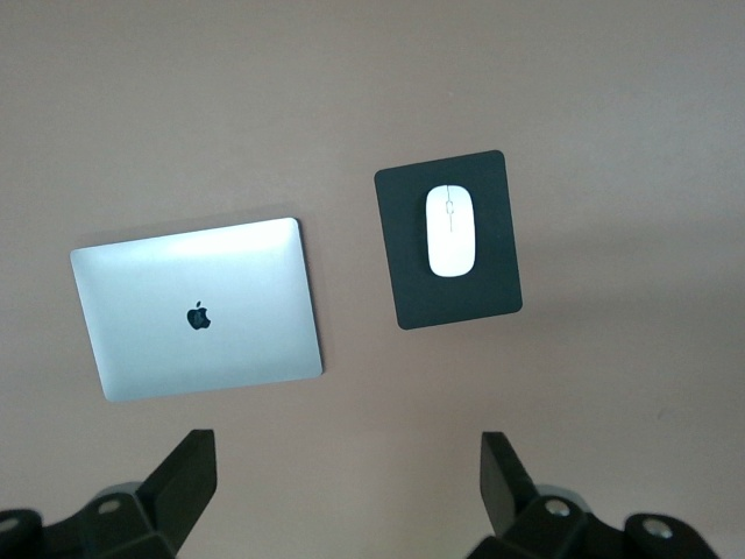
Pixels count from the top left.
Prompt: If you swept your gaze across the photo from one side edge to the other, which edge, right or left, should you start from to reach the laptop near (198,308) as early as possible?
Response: left

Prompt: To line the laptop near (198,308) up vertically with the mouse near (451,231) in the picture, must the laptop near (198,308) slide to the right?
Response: yes

